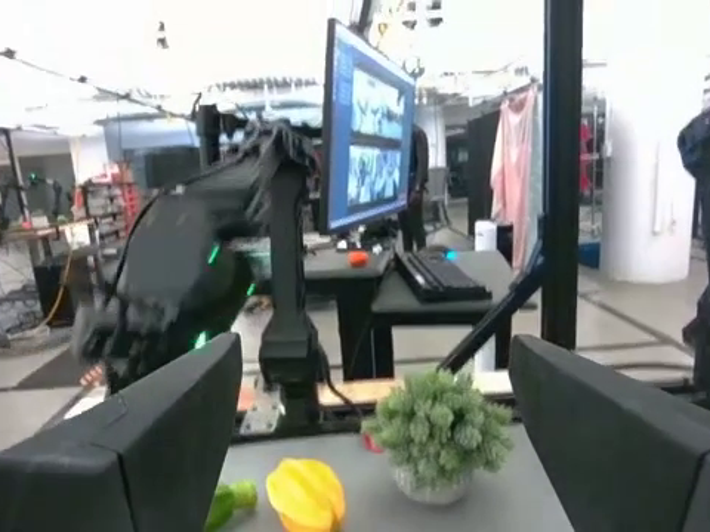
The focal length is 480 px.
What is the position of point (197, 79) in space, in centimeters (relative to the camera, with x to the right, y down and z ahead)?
(-156.5, -185.3, 467.5)

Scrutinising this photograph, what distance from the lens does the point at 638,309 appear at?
11.169 feet

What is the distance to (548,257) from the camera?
621mm

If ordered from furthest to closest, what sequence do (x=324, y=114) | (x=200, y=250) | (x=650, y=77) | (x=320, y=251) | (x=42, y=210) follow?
(x=42, y=210)
(x=650, y=77)
(x=320, y=251)
(x=324, y=114)
(x=200, y=250)

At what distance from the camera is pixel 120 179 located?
4.81 metres

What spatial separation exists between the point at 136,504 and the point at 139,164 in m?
5.34

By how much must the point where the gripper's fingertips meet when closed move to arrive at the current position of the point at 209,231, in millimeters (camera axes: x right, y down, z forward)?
(-114, -46, 244)

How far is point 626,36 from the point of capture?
3.64 metres

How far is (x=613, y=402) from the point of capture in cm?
7.5

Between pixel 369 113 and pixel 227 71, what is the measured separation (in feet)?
13.46

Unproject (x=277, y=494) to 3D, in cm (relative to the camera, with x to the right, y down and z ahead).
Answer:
(-8.0, 23.4, 48.3)

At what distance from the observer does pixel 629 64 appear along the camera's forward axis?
3.67 m

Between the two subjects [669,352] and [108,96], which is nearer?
[669,352]

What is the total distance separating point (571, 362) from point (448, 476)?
1.431ft

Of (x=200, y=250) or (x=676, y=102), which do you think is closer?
(x=200, y=250)

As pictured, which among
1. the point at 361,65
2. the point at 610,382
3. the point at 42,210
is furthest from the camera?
the point at 42,210

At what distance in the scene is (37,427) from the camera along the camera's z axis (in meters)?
2.33

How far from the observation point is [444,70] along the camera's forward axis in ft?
15.37

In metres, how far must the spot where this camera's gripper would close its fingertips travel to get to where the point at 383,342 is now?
1.03

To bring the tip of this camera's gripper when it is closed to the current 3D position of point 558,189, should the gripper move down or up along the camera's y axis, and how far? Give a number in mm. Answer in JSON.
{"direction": "up", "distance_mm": 114}

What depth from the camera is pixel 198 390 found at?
79 mm

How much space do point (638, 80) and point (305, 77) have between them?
9.315 ft

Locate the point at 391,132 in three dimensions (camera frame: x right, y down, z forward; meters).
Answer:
(0.094, -0.355, 1.280)

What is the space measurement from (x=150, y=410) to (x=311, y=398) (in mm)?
619

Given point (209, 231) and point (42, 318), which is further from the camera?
point (42, 318)

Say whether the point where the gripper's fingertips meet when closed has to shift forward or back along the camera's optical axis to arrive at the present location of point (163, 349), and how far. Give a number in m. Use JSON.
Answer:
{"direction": "forward", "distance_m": 0.246}

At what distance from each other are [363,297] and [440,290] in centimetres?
16.9
